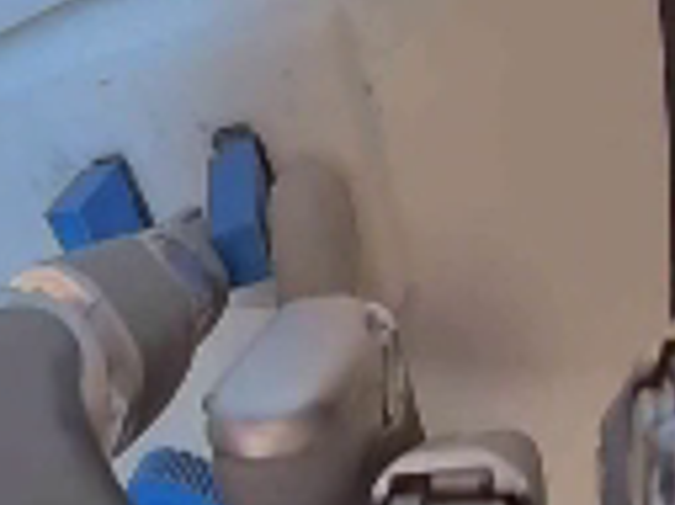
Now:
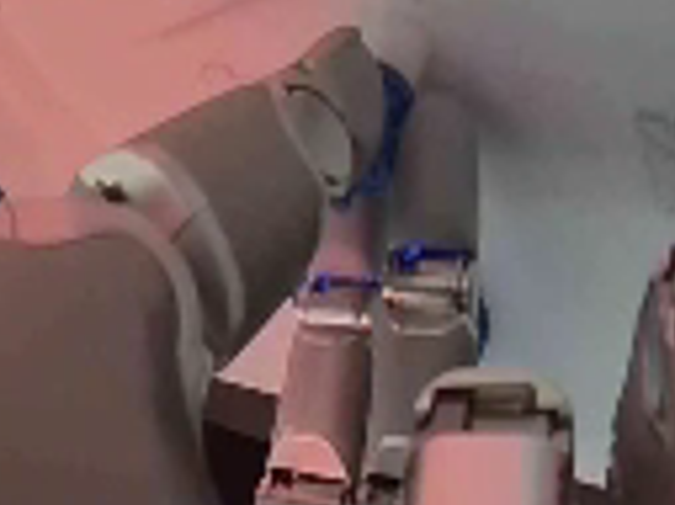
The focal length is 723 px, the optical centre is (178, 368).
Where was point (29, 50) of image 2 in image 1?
out of view
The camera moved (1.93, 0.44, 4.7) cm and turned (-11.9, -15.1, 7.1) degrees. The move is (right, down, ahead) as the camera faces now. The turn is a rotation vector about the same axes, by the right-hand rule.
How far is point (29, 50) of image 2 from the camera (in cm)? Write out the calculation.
In image 1: out of view, so can't triangulate
Estimated depth ≈ 20.7 cm
